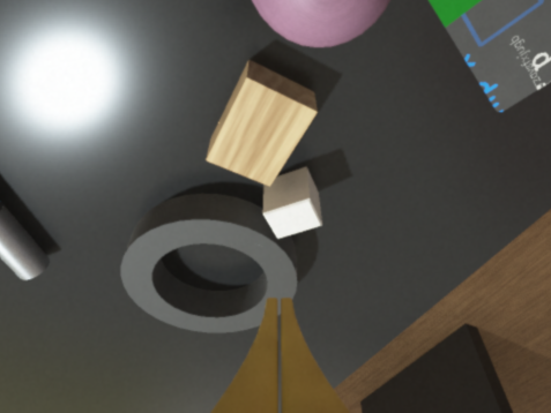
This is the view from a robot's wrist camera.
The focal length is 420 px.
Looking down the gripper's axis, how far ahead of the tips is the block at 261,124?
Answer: 0.108 metres.
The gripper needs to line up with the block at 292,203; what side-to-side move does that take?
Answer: 0.008 metres right.
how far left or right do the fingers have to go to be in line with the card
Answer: 0.115 metres right.
